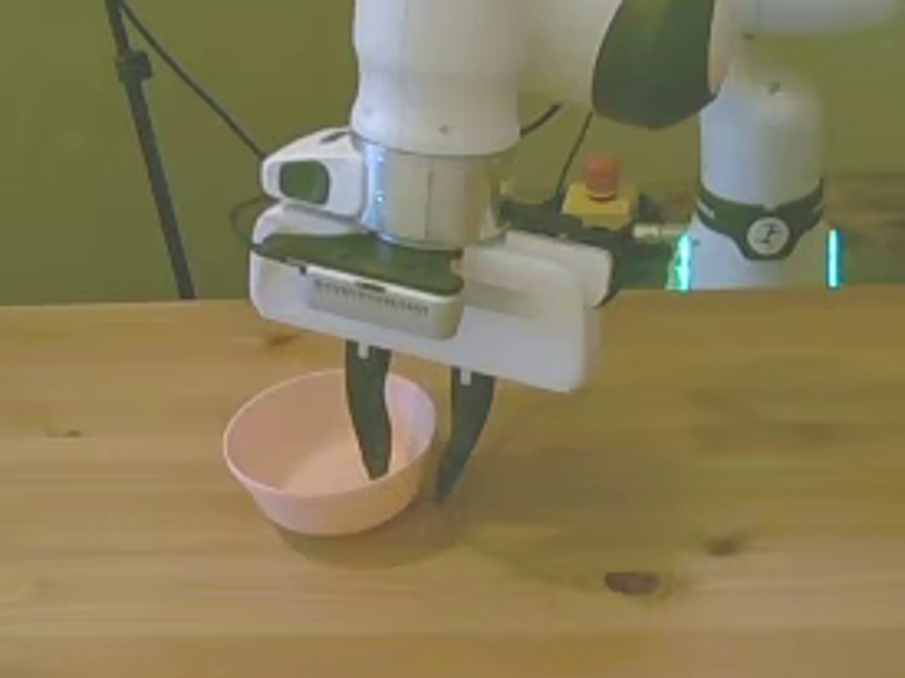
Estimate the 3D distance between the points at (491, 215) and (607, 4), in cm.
12.2
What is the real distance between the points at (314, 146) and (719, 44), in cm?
22.0
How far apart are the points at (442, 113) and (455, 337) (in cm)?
12.8
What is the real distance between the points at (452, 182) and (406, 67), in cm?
6.1
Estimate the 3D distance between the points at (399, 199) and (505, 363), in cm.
10.8
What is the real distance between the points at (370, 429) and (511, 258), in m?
0.151
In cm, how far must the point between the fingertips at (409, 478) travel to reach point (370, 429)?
4.2
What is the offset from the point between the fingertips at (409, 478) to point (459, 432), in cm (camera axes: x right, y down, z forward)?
3.3, -2.9, -3.9
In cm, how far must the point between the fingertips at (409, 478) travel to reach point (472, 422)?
6.9
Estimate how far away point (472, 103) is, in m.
0.635
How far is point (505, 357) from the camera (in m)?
0.701
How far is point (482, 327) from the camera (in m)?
0.698
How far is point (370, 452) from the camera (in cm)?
76.6
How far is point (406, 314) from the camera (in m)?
0.709
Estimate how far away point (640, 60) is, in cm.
66.2
